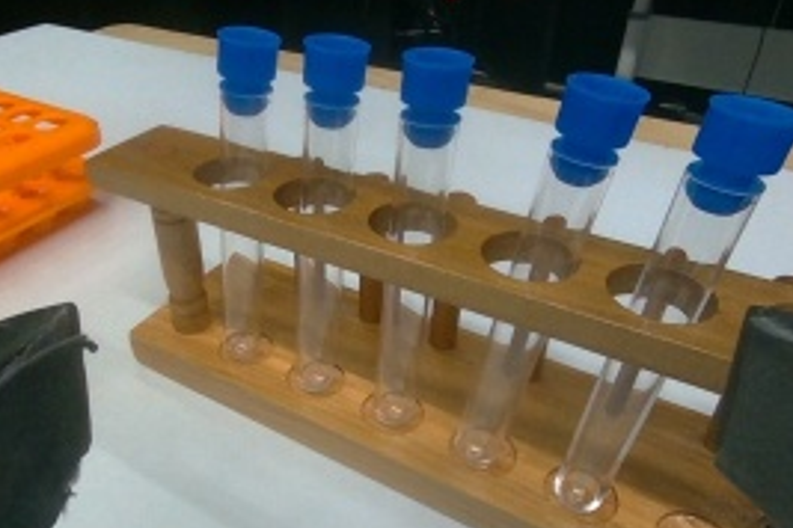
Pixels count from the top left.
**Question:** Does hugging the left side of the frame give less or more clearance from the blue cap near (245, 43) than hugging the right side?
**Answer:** Less

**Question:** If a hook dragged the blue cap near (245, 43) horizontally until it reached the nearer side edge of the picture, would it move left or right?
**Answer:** Left

